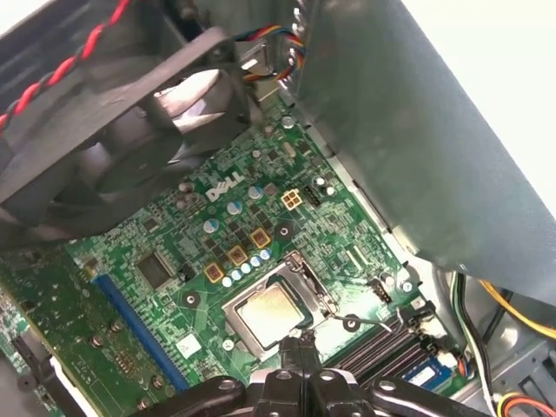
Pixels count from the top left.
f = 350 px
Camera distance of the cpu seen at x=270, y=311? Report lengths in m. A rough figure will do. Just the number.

0.22

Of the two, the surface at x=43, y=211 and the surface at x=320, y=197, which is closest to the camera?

surface at x=43, y=211

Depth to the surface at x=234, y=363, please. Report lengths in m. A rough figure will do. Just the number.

0.23

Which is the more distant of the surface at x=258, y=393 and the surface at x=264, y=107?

surface at x=264, y=107

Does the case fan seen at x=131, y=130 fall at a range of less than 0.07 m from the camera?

no

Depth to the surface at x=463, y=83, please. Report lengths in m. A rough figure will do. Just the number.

0.08

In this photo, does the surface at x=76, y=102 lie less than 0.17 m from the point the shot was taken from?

yes

